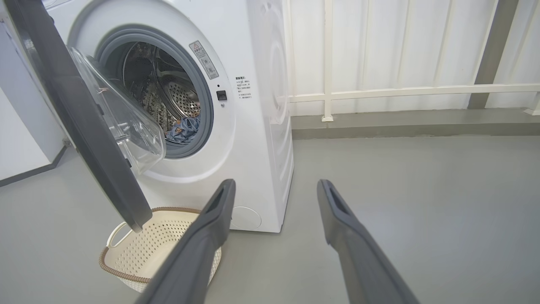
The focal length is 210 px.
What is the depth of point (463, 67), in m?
1.027
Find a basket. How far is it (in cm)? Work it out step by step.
Pixel: (132, 259)
Edges: (116, 276), (167, 207)
Size in pixels = √((167 − 116)² + (276 − 207)²) = 86 px
True size ≈ 21.7 cm
Depth = focal length × true size ÷ size in pixels = 210 × 21.7 ÷ 86 = 53.0 cm
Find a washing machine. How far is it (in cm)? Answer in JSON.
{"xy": [188, 55], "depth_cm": 43.8}
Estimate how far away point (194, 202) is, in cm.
63.5
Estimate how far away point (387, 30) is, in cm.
103.2
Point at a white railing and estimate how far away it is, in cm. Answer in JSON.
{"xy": [471, 88], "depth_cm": 105.8}
